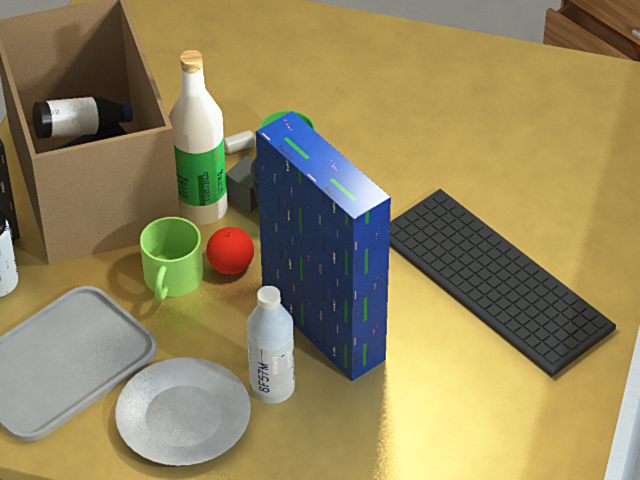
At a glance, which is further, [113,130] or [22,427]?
[113,130]

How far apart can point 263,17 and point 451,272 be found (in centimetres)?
64.2

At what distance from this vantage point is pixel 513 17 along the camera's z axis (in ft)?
14.044

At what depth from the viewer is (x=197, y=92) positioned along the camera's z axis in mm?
2728

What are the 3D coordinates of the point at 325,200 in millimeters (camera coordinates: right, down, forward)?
(7, -50, 2488)

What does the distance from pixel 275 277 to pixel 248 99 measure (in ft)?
1.450

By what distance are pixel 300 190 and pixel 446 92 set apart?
619mm

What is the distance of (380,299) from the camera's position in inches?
102.75

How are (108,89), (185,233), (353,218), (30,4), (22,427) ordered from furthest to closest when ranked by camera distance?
(30,4), (108,89), (185,233), (22,427), (353,218)

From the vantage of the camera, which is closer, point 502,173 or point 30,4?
point 502,173

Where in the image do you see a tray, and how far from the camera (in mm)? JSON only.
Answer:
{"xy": [67, 360], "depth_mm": 2718}

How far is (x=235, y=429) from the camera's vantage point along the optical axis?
8.604 feet

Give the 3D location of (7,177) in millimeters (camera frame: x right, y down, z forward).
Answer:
(-446, -89, 2780)

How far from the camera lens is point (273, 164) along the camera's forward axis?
8.406 feet

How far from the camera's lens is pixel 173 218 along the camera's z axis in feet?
9.186

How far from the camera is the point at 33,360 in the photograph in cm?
271.8

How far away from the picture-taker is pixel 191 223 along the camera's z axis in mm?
2793

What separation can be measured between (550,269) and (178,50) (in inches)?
29.09
